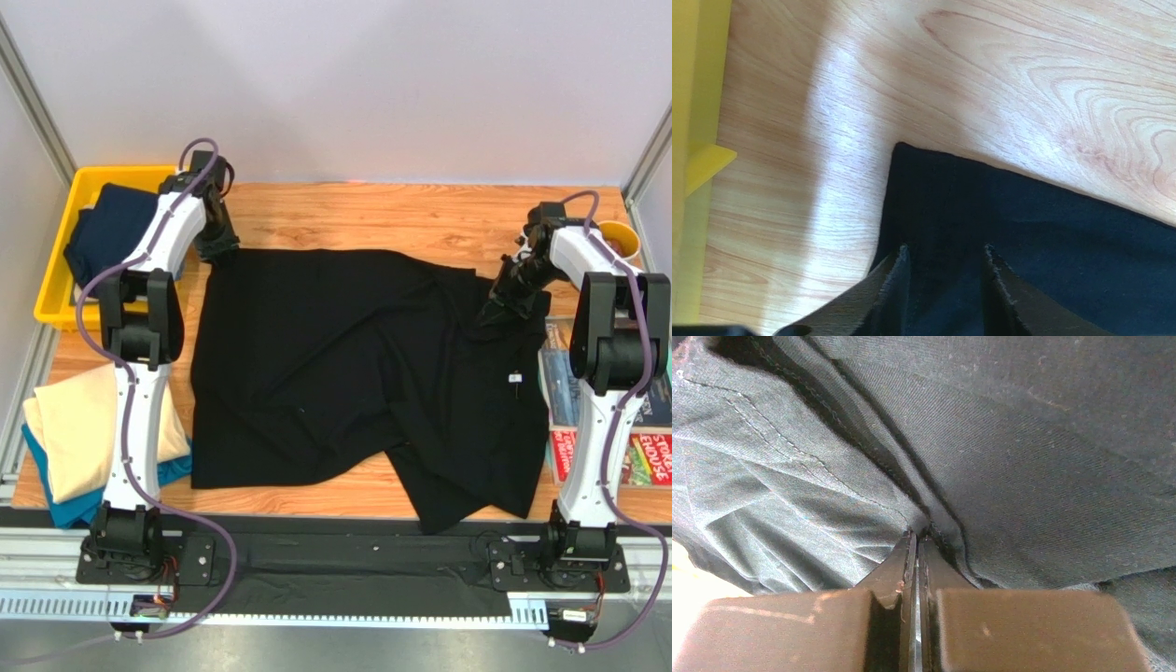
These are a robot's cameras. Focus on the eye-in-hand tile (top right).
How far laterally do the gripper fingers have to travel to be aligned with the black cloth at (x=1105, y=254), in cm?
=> The arm's lateral step to align the jaws with the black cloth at (x=1105, y=254) is 6.3 cm right.
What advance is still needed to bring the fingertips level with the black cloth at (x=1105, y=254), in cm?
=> Projected onto the approach axis, the distance from the fingertips to the black cloth at (x=1105, y=254) comes to 0.6 cm.
